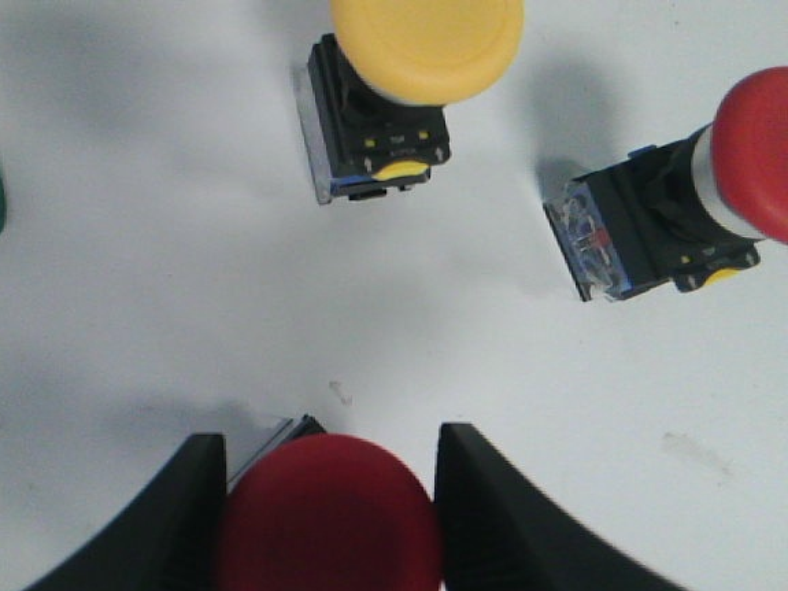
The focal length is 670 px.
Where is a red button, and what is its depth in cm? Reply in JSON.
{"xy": [329, 554], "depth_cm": 10.2}
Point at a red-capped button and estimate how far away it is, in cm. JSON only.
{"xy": [750, 129], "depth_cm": 14.9}
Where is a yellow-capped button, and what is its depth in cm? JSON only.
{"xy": [424, 51], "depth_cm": 14.0}
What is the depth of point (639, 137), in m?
0.232
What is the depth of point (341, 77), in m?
0.164
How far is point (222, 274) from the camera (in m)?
0.202
